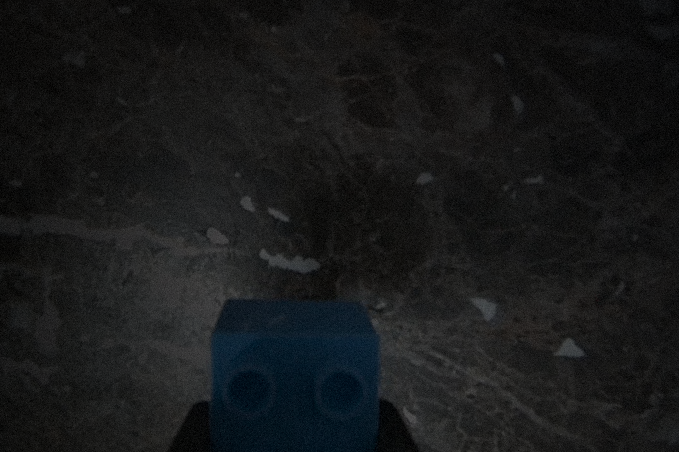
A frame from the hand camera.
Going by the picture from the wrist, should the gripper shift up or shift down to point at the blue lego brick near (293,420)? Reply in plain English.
Up, in the image.

